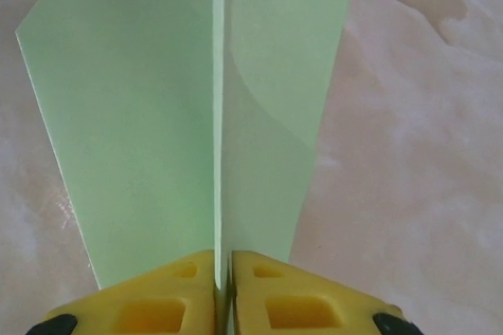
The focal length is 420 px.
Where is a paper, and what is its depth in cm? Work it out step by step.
Pixel: (114, 38)
Endpoints: (32, 82), (211, 80)
Apparent size = √((211 - 32)² + (82 - 80)²) = 179 px
True size ≈ 5.3 cm
Depth = focal length · true size / apparent size = 420 · 5.3 / 179 = 12.4 cm
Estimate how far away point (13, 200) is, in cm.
10.7
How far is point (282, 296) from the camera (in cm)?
7.0
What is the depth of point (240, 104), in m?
0.128
